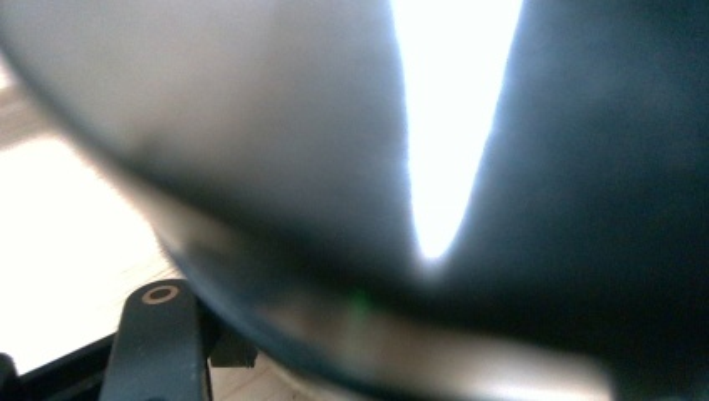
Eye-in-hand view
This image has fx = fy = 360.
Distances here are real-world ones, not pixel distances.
Q: What is the Euclidean distance between the spot at pixel x=0, y=271 and the spot at pixel x=86, y=273?
A: Approx. 40 millimetres
Q: From the camera, how far is the spot at pixel x=0, y=271?
A: Approx. 173 millimetres
Q: Give me the depth of the spot at pixel x=69, y=223.
A: Approx. 183 millimetres
